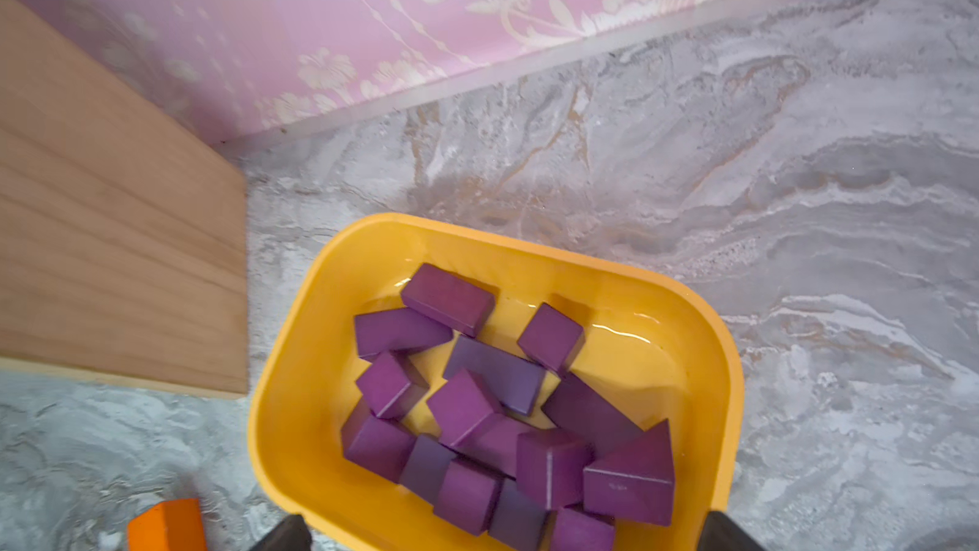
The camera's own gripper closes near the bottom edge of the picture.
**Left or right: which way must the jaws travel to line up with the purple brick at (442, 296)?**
Left.

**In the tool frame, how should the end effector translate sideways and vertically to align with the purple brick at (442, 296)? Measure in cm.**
Left: 4 cm / down: 3 cm.

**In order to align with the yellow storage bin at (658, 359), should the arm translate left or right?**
Right.

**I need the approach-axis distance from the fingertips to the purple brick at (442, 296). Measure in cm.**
19 cm.

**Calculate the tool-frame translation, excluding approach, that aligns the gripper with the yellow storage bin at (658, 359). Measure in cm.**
Right: 10 cm / down: 5 cm.

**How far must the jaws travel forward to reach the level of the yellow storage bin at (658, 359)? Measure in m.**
0.15 m.

